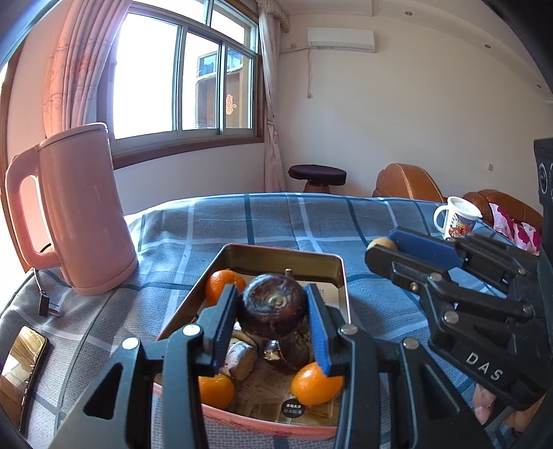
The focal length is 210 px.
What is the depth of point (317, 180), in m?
1.97
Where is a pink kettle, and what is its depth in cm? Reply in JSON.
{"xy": [112, 259], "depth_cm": 23.9}
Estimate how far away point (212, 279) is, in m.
0.21
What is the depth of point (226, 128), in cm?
168.2
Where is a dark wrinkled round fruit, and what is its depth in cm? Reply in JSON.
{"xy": [273, 304], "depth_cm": 10.5}
